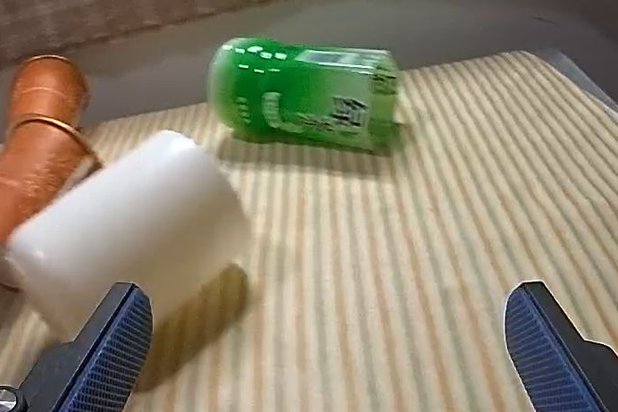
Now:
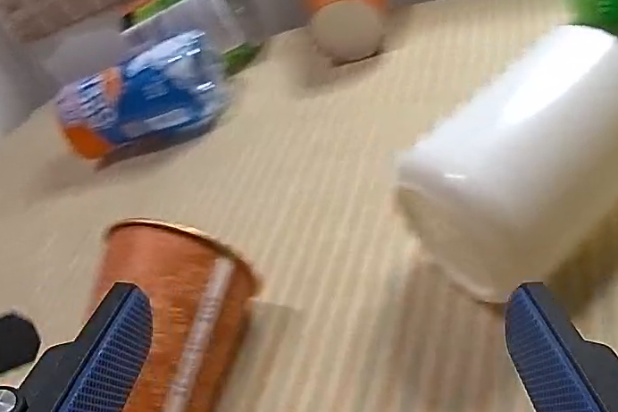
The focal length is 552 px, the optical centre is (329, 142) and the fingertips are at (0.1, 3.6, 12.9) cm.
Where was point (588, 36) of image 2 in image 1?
[171, 139]
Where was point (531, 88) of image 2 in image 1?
[110, 182]
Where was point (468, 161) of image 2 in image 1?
[48, 241]
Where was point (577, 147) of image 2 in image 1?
[138, 229]
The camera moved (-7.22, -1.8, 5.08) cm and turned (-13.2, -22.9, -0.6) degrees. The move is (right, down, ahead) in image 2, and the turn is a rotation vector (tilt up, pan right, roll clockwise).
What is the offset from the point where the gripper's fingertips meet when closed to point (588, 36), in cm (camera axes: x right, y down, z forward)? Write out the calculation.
Same point in image 1: (171, 139)
Lens distortion: too large to triangulate
Depth by eye ≈ 19.3 cm
Right of the camera ≈ 10.0 cm
Down from the camera ≈ -4.1 cm
Offset = (right, down, depth) − fingertips = (10.0, -4.1, 19.3) − (0.1, 3.6, 12.9) = (9.9, -7.7, 6.4) cm
Would the fingertips close on that exact spot? no
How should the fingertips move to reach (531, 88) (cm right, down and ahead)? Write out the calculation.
Same point in image 1: (110, 182)
Lens distortion: too large to triangulate
Depth by eye ≈ 18.8 cm
Right of the camera ≈ 7.3 cm
Down from the camera ≈ -2.0 cm
Offset = (right, down, depth) − fingertips = (7.3, -2.0, 18.8) − (0.1, 3.6, 12.9) = (7.2, -5.6, 5.9) cm
Would the fingertips close on that exact spot? no
